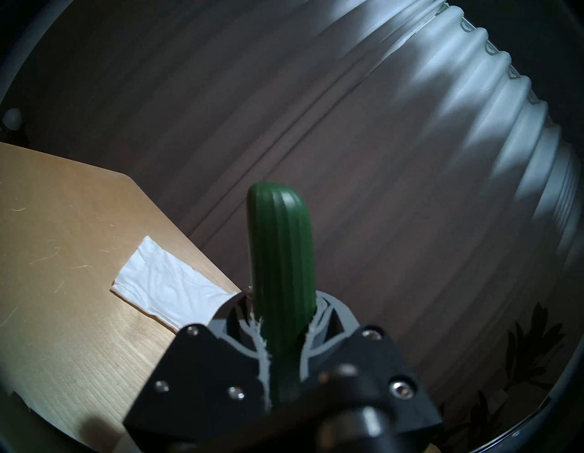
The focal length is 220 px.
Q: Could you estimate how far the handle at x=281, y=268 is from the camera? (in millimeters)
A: 89mm
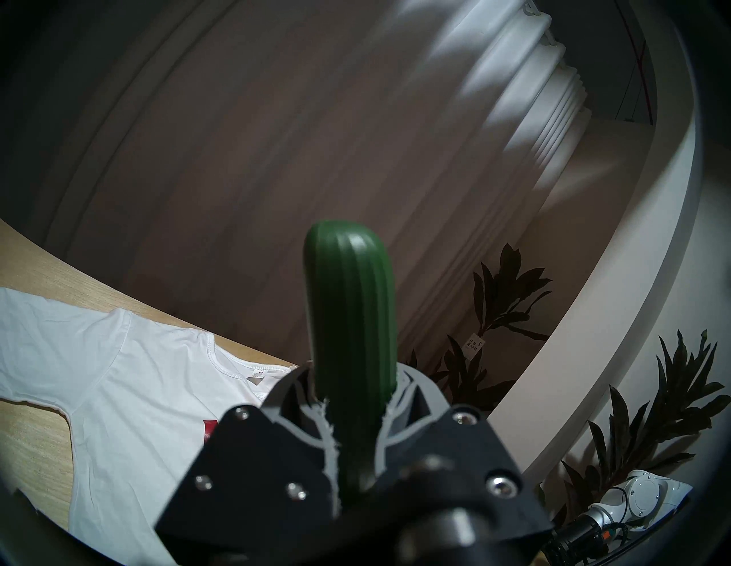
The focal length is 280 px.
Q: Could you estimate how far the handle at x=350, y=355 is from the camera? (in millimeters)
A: 86mm
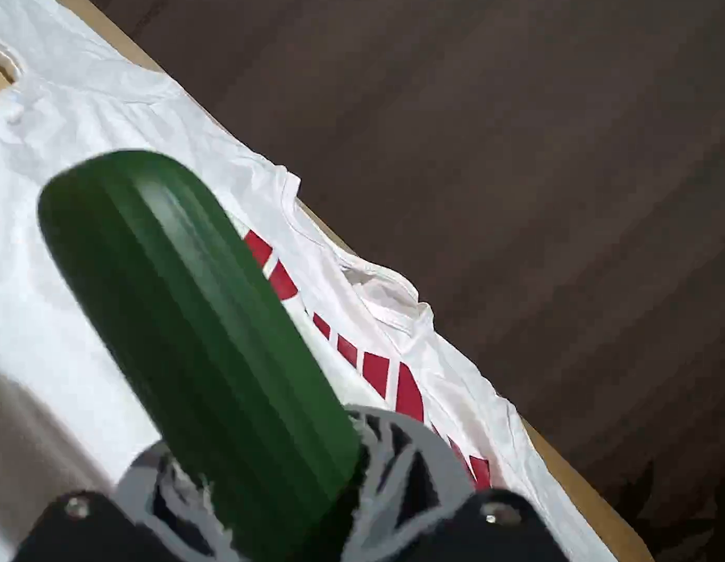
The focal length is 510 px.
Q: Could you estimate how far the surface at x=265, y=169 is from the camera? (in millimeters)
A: 420mm
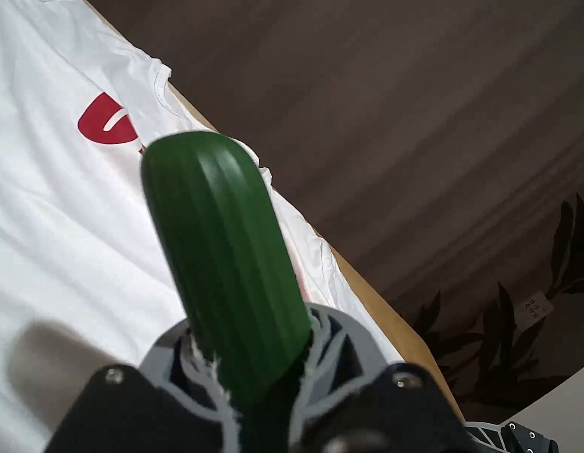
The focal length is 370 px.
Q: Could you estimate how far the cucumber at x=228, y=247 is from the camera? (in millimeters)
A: 81mm
